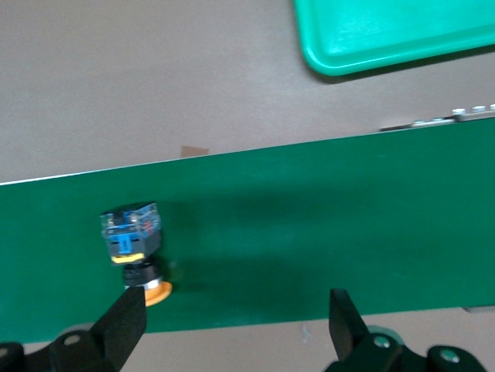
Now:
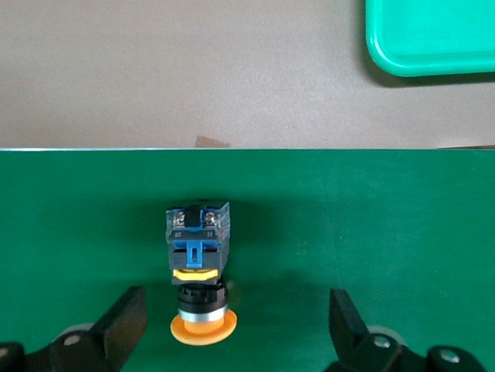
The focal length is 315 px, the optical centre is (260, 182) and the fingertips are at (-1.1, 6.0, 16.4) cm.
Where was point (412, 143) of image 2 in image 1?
[357, 128]
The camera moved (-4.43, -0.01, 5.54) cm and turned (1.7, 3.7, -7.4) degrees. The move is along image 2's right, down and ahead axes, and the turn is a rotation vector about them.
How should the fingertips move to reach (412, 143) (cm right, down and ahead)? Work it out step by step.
In image 1: (357, 128)
Lens distortion: small
With the camera's turn undone = (357, 128) rotated by (-1.7, -3.7, 7.4) degrees = (340, 150)
Shift in x = 340 − 412 = -72 px
Pixels from centre = 340 − 260 = 80 px
Depth = (focal length × move right − pixels from centre × move ahead) / shift = (315 × (-4.43) − 80 × 5.54) / (-72) = (-1395.45 − 443.2) / (-72) = -1838.65 / (-72) = 25.5 cm
Right of the camera = (x − centre x) × depth / focal length = (412 − 260) × 25.5 / 315 = 12.3 cm
Down from the camera = (y − centre y) × depth / focal length = (143 − 182) × 25.5 / 315 = -3.2 cm
From the fingertips = (right, down, depth) − fingertips = (12.3, -3.2, 25.5) − (-1.1, 6.0, 16.4) = (13.4, -9.2, 9.1) cm
Between the fingers? no
